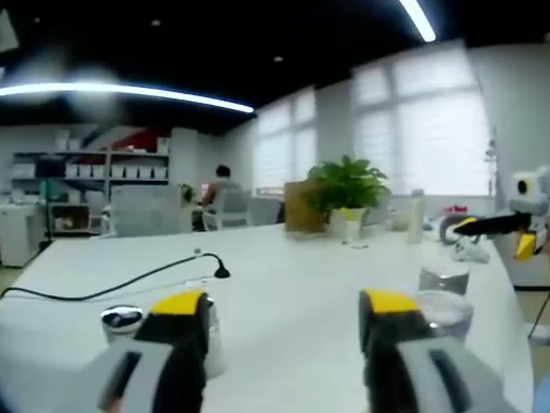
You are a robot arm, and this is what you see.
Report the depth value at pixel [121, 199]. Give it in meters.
1.26
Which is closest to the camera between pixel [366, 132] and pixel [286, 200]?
pixel [286, 200]
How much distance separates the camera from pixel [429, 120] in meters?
1.89
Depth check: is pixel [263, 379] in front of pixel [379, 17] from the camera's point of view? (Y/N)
Y.
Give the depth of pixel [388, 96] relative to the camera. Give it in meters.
2.24
